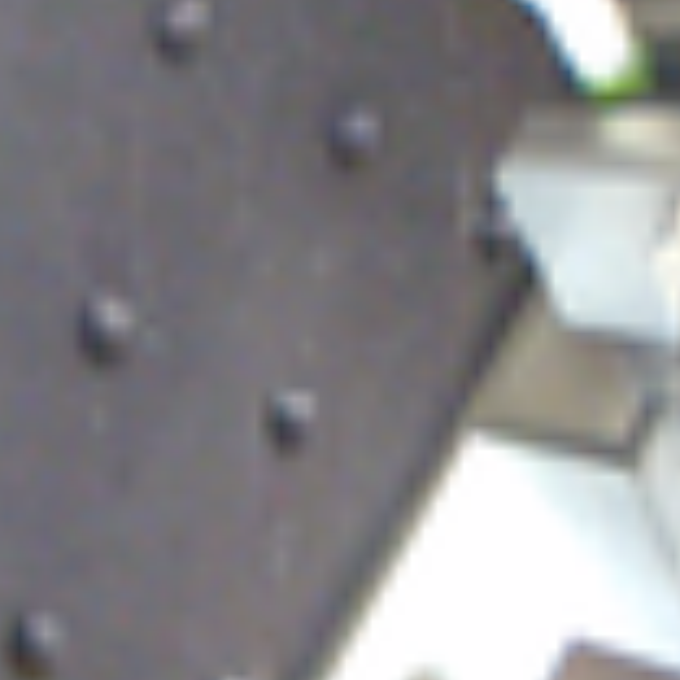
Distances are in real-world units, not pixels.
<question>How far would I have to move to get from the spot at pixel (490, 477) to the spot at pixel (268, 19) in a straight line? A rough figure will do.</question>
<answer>approx 50mm</answer>
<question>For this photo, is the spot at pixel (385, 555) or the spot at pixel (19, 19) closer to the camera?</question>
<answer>It's the spot at pixel (19, 19).</answer>
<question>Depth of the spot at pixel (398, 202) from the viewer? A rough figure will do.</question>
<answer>The depth is 156mm.</answer>
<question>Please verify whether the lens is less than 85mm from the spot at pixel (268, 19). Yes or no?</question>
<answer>No</answer>
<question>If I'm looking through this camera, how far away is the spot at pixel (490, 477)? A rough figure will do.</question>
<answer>163mm or so.</answer>
